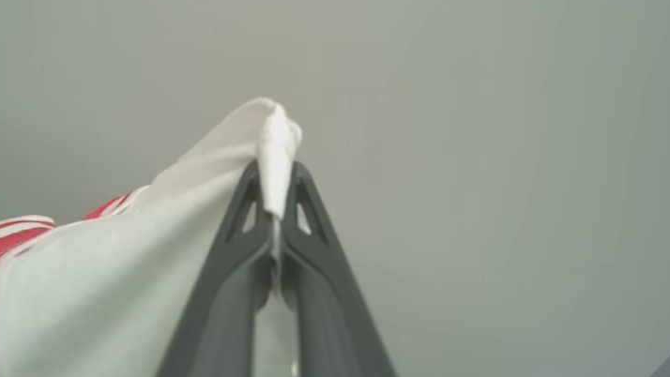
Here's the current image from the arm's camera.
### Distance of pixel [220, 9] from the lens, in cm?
Approx. 40 cm

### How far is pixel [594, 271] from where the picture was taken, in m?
Approx. 0.51 m

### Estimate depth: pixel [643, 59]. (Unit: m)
Approx. 0.39 m

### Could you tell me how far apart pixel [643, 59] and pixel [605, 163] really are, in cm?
Approx. 10 cm

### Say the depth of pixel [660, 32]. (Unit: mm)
Approx. 379 mm

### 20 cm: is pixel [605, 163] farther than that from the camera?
Yes

